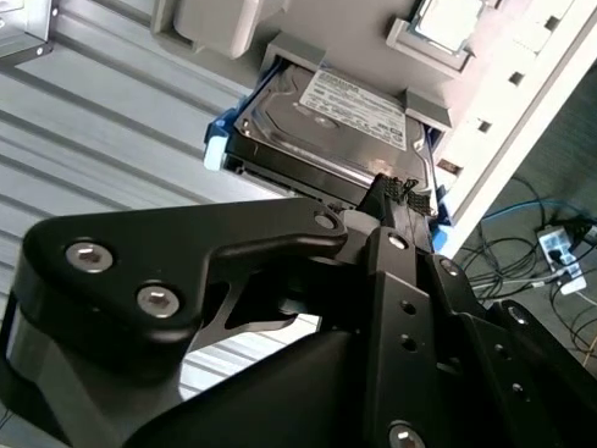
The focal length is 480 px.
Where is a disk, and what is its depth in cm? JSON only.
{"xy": [331, 117], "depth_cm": 24.9}
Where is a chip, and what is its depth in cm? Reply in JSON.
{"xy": [451, 15], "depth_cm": 29.8}
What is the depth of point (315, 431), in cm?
6.8
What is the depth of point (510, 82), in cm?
33.9
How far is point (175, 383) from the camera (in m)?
0.07
